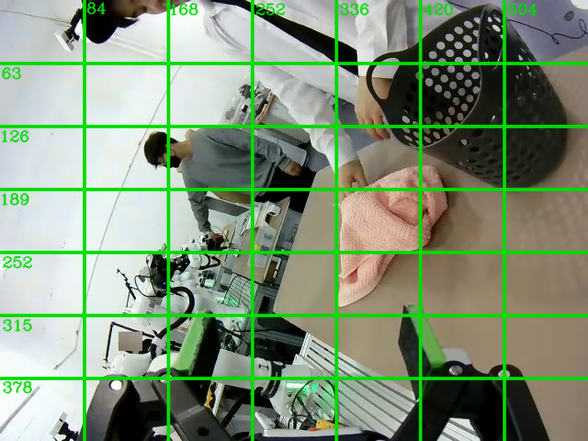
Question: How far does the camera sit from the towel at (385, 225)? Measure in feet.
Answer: 2.2 feet

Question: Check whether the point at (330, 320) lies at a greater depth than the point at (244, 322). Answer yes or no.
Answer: no

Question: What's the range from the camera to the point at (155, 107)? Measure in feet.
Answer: 13.6 feet

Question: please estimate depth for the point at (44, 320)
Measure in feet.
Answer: 11.7 feet

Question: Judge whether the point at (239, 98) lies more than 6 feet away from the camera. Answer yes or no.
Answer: yes

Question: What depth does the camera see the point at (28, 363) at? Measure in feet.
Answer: 9.9 feet

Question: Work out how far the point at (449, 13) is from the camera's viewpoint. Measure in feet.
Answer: 2.0 feet

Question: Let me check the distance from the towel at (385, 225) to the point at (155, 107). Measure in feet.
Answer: 14.4 feet

